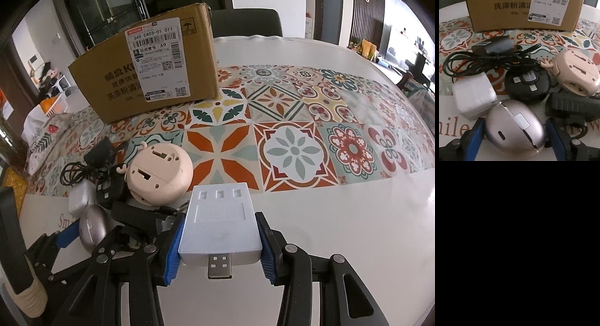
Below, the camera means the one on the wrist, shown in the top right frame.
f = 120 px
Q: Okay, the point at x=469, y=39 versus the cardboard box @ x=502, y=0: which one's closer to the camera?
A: The nearer one is the cardboard box @ x=502, y=0.
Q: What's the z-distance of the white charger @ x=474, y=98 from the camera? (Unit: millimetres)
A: About 107 mm from the camera.
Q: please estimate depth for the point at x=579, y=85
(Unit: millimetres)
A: It's roughly 116 mm from the lens.
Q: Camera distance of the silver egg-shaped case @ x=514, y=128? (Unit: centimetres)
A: The depth is 8.9 cm.
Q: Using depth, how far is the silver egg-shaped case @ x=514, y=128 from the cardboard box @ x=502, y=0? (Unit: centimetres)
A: I get 20.8 cm.
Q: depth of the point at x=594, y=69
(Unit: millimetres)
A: Its depth is about 130 mm.
